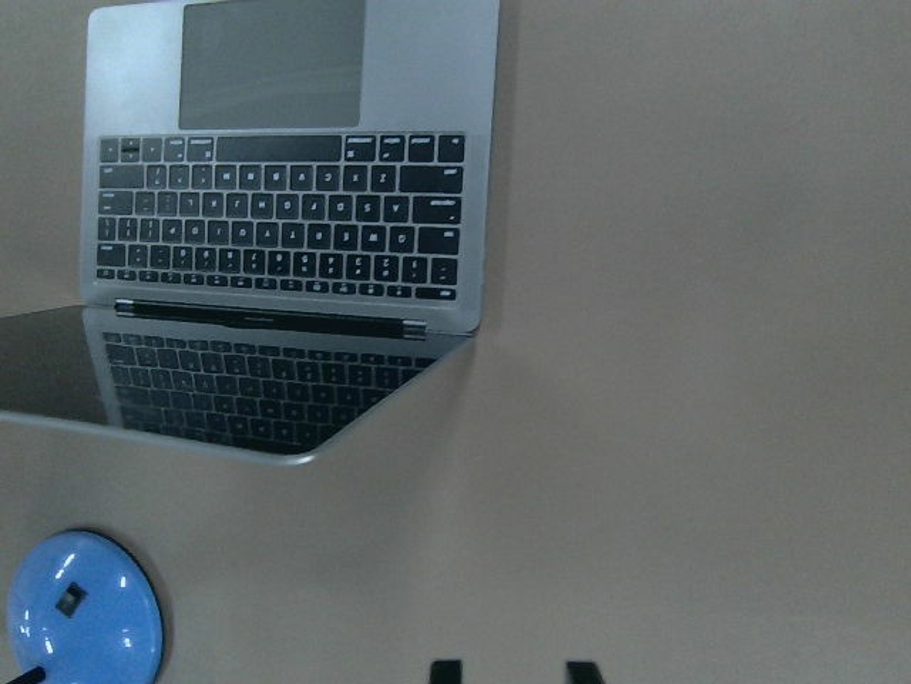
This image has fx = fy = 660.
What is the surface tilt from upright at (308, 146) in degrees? 89
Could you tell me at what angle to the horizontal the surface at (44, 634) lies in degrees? 1
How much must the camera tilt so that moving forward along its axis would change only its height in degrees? 17
